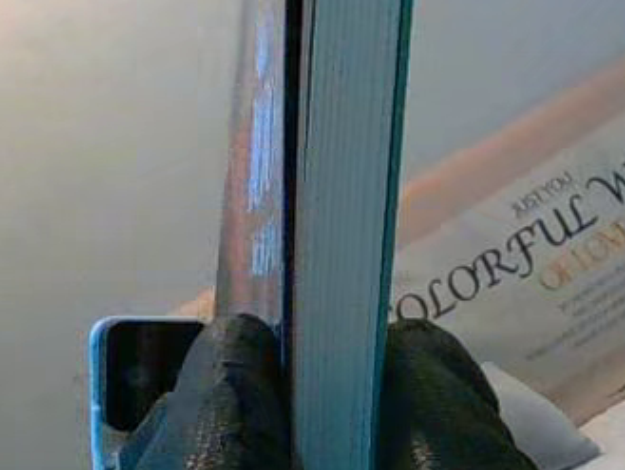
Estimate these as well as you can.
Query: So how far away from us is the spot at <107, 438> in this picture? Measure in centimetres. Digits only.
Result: 28.1
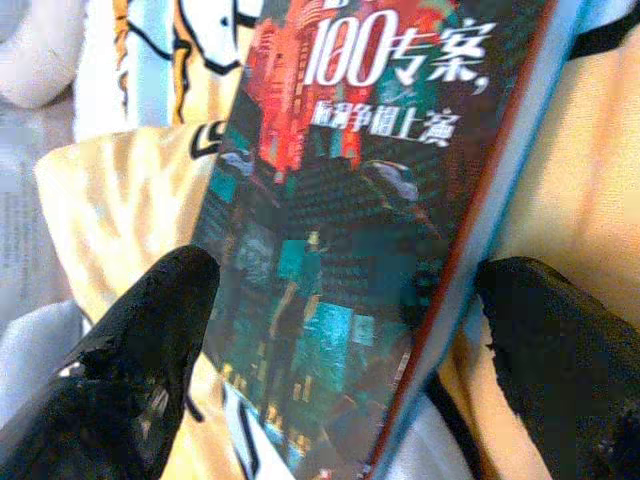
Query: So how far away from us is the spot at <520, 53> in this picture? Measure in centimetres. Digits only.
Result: 8.2
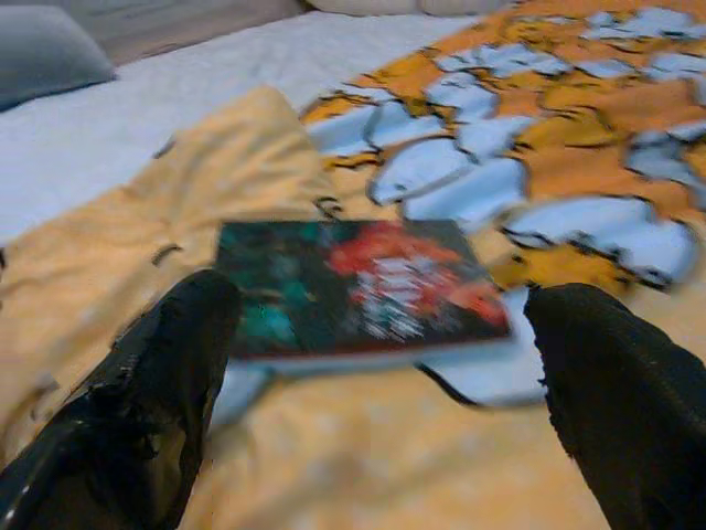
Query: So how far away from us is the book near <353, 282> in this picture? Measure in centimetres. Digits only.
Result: 30.2
